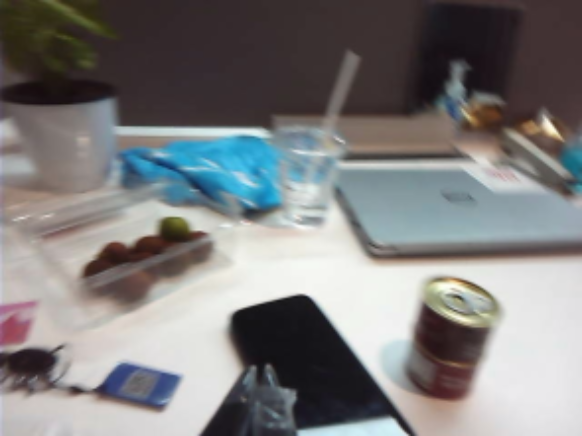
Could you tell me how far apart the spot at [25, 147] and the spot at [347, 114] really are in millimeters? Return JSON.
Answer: {"answer_mm": 544}
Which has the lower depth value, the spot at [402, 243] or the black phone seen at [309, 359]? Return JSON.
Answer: {"answer": "black phone seen at [309, 359]"}
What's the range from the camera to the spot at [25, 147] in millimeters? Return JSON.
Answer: {"answer_mm": 513}
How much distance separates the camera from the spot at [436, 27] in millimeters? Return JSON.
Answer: {"answer_mm": 761}
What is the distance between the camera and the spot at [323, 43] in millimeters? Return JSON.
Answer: {"answer_mm": 744}
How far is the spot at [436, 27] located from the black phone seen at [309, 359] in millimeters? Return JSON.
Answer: {"answer_mm": 685}
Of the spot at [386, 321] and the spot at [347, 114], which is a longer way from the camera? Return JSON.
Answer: {"answer": "spot at [347, 114]"}
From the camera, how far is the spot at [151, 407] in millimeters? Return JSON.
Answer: {"answer_mm": 278}
